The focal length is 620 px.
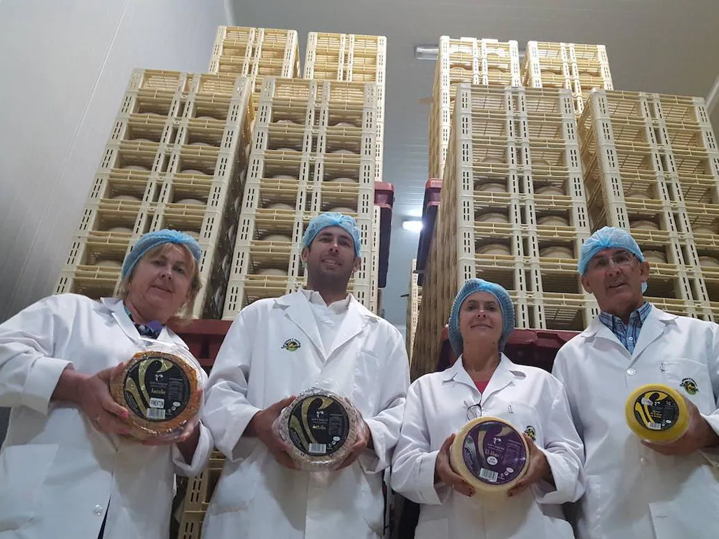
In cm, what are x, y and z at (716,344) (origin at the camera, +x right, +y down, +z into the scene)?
(185, 39, 323)

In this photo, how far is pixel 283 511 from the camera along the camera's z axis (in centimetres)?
270

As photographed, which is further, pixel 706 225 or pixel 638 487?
pixel 706 225

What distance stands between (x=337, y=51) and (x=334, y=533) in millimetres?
6269

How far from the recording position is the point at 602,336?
11.0 ft

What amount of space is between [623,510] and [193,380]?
2030mm

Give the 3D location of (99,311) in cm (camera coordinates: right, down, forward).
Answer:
(-131, 21, 314)

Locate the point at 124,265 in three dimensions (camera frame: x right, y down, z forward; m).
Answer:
(-1.31, -0.02, 3.45)

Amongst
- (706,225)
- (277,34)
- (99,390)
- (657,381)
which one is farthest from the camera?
(277,34)

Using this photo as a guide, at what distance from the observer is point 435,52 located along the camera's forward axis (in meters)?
10.9

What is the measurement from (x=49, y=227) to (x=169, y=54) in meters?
3.67

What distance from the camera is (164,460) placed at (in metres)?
2.85

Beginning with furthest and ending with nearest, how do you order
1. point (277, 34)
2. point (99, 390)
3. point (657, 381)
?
point (277, 34) > point (657, 381) > point (99, 390)

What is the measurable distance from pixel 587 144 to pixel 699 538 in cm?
372

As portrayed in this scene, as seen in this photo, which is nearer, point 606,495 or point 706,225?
point 606,495

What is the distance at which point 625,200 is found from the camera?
4652 millimetres

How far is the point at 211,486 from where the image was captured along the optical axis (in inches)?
140

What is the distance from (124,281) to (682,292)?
357 centimetres

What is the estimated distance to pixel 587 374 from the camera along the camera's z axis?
326 cm

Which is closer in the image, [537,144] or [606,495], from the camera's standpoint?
[606,495]

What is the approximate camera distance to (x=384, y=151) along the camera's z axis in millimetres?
13010

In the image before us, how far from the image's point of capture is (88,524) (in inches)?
96.4

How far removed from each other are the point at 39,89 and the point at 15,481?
3463 mm
